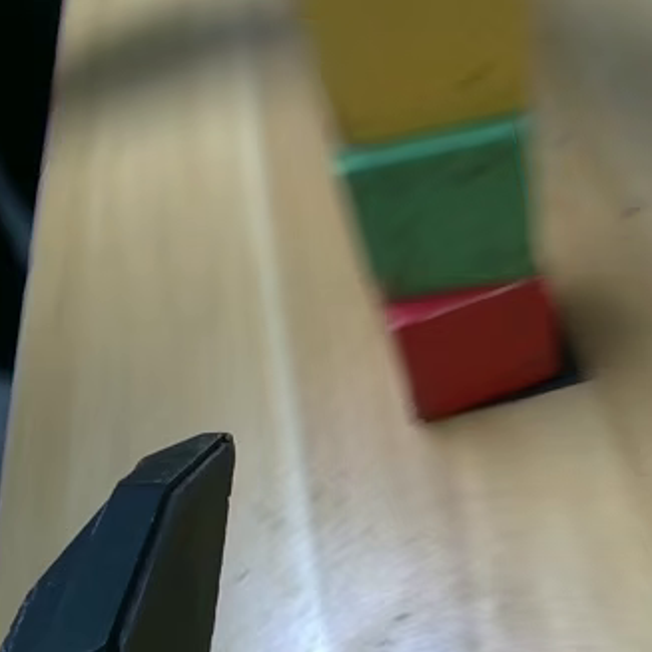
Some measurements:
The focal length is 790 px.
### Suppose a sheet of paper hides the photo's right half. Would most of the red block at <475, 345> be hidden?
yes

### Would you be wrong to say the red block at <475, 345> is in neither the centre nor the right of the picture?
yes

